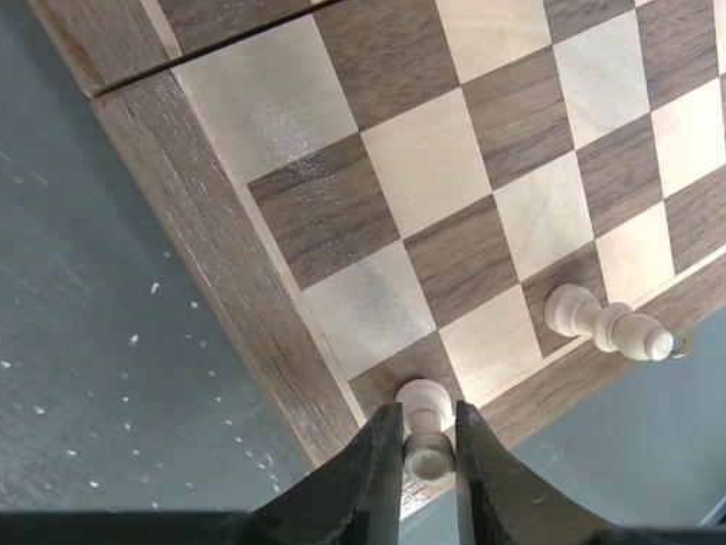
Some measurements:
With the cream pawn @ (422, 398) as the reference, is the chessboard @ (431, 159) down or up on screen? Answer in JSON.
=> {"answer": "up"}
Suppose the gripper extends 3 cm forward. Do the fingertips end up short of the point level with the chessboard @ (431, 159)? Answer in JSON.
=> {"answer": true}
